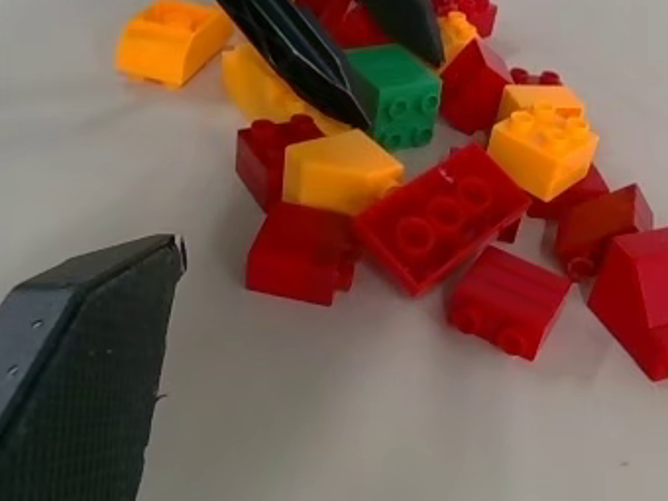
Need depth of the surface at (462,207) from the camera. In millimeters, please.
259
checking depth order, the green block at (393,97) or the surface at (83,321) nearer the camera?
surface at (83,321)
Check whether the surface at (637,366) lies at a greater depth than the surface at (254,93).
No.
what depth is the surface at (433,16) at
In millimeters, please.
334
